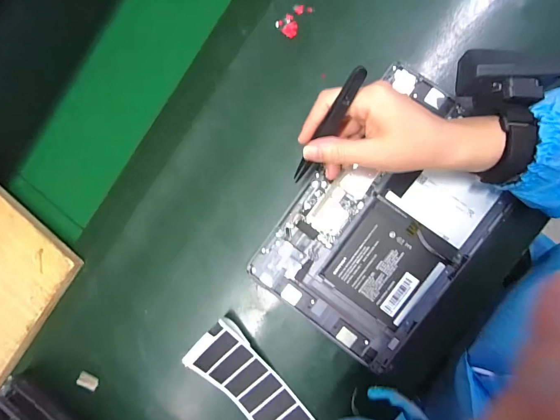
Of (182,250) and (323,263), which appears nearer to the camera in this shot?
(323,263)

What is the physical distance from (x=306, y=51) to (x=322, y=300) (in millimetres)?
257

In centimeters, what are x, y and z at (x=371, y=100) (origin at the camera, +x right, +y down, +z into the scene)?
(6.6, -7.8, 23.2)

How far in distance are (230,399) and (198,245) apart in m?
0.17

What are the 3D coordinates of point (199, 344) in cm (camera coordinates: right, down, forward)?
(-8.2, 13.8, 34.3)

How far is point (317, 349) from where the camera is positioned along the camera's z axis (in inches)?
13.51

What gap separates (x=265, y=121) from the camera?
35.7 cm

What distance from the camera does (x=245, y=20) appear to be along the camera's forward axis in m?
0.36

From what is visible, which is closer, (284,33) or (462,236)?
(462,236)

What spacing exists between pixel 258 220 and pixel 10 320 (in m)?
0.31

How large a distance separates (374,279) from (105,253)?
296 millimetres

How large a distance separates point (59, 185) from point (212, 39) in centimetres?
24.5

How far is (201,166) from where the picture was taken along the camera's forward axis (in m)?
0.37

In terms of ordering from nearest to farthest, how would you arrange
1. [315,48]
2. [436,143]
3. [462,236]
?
[436,143], [462,236], [315,48]

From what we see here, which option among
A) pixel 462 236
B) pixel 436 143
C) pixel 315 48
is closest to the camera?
pixel 436 143

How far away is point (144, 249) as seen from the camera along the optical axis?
1.216 ft

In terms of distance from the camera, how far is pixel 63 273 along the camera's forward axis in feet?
1.25

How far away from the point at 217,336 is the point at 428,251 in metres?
0.23

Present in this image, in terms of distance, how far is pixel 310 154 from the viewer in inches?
9.97

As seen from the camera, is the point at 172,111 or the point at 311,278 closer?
the point at 311,278

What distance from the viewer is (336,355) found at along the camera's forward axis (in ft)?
1.10

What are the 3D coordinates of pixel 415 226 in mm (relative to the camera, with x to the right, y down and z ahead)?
(129, 16, 307)

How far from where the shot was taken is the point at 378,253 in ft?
1.03
